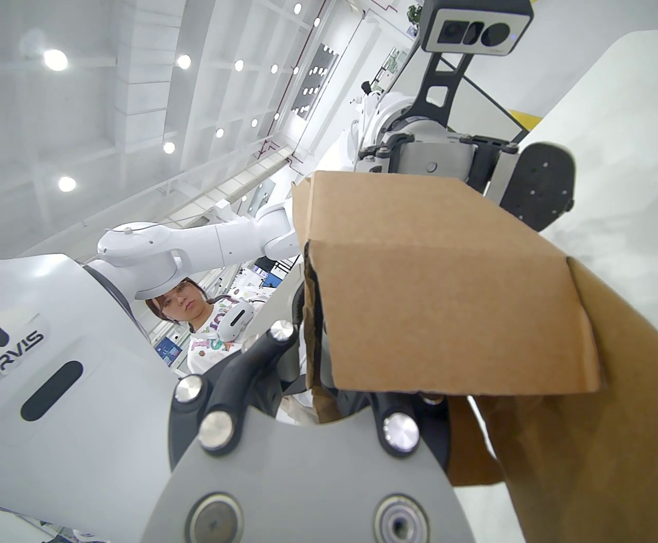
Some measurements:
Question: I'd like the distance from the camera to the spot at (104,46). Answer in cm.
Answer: I'd say 289.2 cm.

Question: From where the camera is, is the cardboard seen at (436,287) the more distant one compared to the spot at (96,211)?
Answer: No.

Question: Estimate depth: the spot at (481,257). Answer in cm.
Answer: 7.4 cm or so.

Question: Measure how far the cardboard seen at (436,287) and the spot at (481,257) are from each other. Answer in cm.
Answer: Straight line: 1.9 cm.

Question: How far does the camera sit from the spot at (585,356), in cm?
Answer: Around 6.0 cm.

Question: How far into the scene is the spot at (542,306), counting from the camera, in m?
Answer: 0.067 m.

